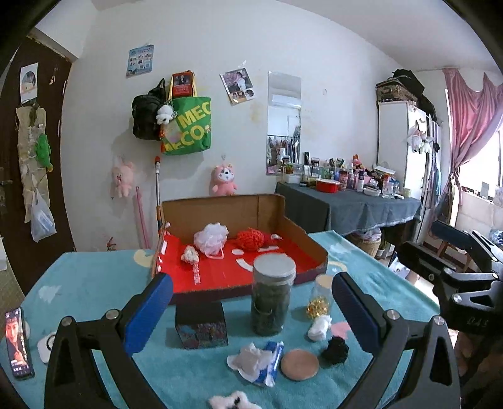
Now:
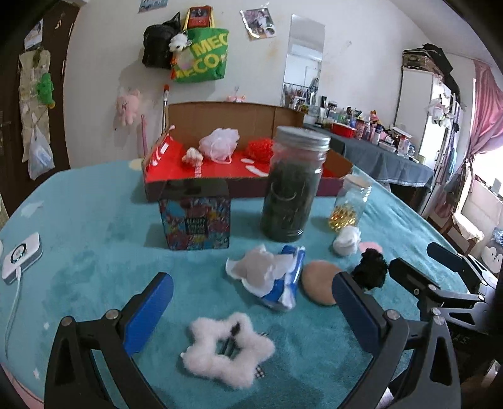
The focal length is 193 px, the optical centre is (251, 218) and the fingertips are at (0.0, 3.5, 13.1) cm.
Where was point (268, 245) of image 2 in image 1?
[257, 341]
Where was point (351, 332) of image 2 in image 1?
[317, 396]
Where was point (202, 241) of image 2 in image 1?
[208, 344]
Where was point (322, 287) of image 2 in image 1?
[296, 369]
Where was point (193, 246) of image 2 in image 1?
[202, 346]
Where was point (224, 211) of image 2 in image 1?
[221, 328]
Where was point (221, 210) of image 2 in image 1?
[219, 328]
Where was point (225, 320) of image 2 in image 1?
[230, 396]
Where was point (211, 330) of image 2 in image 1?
[222, 403]
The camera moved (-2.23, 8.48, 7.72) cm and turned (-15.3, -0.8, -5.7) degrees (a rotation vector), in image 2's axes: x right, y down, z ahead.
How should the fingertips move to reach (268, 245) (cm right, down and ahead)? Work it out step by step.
In image 1: (257, 341)
Lens distortion: too large to triangulate
Estimated depth ≈ 22.2 cm
Right of the camera = (x − centre x) × depth ÷ focal length = (268 − 251) × 22.2 ÷ 193 = 2.0 cm
Down from the camera = (y − centre y) × depth ÷ focal length = (245 − 218) × 22.2 ÷ 193 = 3.1 cm
From the fingertips = (right, down, depth) − fingertips = (2.0, 3.1, 22.2) − (0.0, 3.5, 13.1) = (2.0, -0.4, 9.1) cm
Between the fingers? no
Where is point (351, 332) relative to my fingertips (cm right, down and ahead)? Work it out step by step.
In image 1: (317, 396)
Lens distortion: large, but it mostly cancels out here
Corrected for the turn = (317, 396) rotated by (15.3, 0.8, 5.7) degrees = (295, 323)
Disparity in x = 295 − 351 = -56 px
Pixels from centre = 295 − 251 = 44 px
Depth = (focal length × move right − pixels from centre × move ahead) ÷ disparity = (193 × (-2.23) − 44 × 7.72) ÷ (-56) = (-430.39 − 339.68) ÷ (-56) = -770.07 ÷ (-56) = 13.8 cm
Right of the camera ≈ 9.2 cm
Down from the camera ≈ 10.6 cm
From the fingertips = (right, down, depth) − fingertips = (9.2, 10.6, 13.8) − (0.0, 3.5, 13.1) = (9.2, 7.1, 0.7) cm
Between the fingers? no
